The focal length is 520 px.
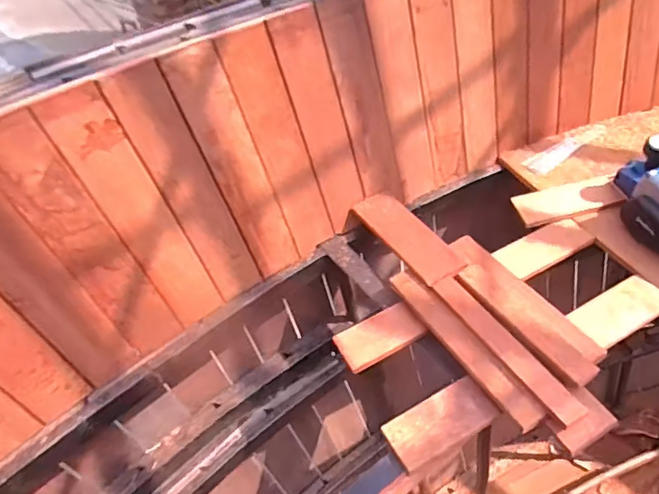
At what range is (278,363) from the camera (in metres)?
0.943

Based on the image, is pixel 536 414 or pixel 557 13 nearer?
pixel 536 414

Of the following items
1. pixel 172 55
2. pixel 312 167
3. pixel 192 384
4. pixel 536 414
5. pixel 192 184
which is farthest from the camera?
pixel 192 384

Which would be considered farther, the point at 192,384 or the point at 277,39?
the point at 192,384

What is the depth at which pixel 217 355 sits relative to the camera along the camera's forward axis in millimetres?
866

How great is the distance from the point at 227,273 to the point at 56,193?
0.768 feet

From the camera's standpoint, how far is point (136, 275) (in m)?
0.715

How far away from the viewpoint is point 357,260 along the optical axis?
0.814 meters

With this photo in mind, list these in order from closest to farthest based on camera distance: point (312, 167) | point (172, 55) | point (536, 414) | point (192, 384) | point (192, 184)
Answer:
point (536, 414) → point (172, 55) → point (192, 184) → point (312, 167) → point (192, 384)

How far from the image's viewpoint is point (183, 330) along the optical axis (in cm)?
77.7

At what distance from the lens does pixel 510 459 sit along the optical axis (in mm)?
1326

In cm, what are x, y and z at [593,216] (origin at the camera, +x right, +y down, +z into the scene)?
(40.8, -4.8, 75.0)

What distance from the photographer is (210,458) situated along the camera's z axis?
2.954 ft

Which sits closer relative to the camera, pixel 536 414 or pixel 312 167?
pixel 536 414

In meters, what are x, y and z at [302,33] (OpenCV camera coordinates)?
(-0.027, -0.266, 0.683)

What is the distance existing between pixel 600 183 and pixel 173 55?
624 millimetres

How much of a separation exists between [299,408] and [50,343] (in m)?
0.417

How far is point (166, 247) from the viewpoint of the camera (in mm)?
722

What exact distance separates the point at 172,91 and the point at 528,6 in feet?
1.750

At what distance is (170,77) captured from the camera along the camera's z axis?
63.6 centimetres

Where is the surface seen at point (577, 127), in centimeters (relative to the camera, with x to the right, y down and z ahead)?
(46.0, -22.1, 91.0)

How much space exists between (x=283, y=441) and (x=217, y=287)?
38.3 cm

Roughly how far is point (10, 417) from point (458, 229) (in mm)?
717
